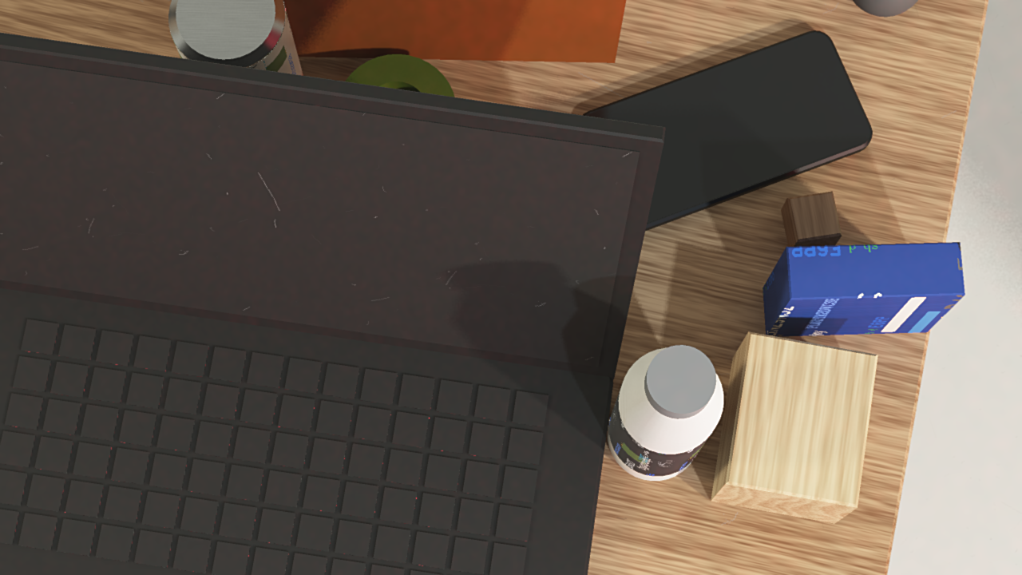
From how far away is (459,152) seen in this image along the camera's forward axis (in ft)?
2.601

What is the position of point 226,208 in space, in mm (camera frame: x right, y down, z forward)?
(-129, -36, 854)

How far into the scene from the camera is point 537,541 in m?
0.916

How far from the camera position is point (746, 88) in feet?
3.213

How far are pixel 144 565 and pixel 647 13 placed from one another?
15.16 inches

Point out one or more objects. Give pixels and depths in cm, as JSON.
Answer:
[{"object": "phone", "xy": [747, 124], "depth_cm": 97.4}, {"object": "bottle", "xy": [664, 412], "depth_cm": 81.0}]

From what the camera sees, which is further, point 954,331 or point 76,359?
point 954,331

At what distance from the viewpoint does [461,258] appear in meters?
0.862

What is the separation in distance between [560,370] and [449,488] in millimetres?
81

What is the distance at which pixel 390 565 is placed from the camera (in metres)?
0.912

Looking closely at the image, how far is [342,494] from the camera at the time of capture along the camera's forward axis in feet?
3.021

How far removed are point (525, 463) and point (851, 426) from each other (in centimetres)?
16.0

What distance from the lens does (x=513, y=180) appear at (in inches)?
31.70

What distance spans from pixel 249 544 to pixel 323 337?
0.356 feet

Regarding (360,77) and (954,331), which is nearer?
(360,77)

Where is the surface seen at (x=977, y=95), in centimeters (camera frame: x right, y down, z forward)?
(44.6, -18.3, 179.7)

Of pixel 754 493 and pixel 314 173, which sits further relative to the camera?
pixel 754 493

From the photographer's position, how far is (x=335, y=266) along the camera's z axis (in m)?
0.883
